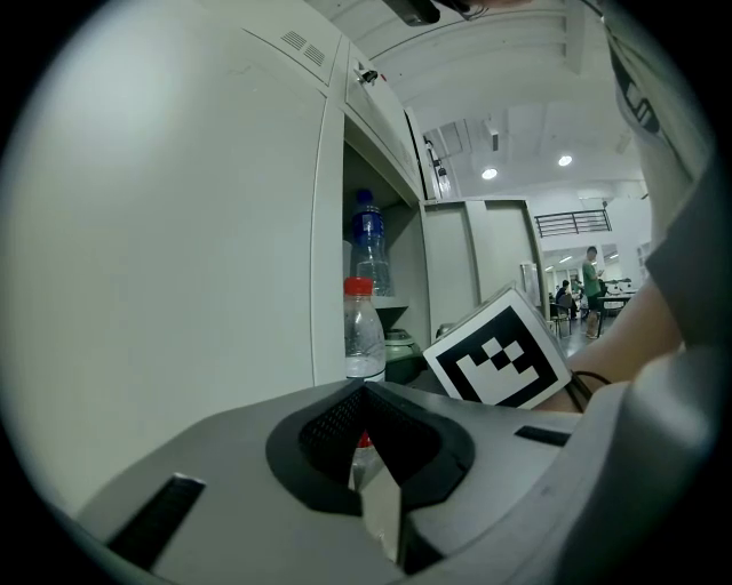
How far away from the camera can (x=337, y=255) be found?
127 mm

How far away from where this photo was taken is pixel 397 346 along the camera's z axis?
0.848ft

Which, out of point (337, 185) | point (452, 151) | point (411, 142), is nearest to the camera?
point (337, 185)

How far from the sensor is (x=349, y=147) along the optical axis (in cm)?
22.5

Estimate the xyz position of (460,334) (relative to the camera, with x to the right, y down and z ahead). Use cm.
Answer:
(5.2, 2.2, 8.7)

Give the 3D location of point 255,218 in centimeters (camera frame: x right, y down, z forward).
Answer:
(-5.7, -3.9, 7.6)

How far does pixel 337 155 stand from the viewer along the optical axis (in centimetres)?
13.4

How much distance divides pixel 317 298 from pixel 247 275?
45mm

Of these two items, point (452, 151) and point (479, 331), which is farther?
point (452, 151)

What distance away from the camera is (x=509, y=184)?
3690mm

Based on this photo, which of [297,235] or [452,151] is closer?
[297,235]

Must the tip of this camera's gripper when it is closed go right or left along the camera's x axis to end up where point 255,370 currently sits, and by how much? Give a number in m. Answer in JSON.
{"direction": "left", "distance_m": 0.061}

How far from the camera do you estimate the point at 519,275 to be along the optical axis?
11.32 inches

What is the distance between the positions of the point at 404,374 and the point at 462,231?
30.4 cm

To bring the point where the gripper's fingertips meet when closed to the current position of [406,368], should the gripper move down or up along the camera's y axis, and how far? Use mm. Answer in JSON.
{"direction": "down", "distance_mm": 38}

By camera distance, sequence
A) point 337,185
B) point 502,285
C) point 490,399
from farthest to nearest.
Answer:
point 502,285 → point 337,185 → point 490,399

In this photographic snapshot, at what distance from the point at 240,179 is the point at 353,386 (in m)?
0.133

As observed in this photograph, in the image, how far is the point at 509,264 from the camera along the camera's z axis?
0.295 m

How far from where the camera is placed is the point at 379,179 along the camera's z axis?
311mm

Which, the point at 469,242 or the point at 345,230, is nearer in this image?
the point at 469,242

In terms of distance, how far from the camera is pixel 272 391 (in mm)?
76

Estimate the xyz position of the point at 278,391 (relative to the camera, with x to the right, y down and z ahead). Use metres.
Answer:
(-0.047, 0.052, 0.078)

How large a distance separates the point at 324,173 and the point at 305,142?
0.029 metres

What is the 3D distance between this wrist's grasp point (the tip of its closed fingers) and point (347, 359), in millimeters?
61

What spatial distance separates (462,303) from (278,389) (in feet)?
1.106

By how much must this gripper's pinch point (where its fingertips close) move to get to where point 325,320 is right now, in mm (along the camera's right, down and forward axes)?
(-35, -35, 2)
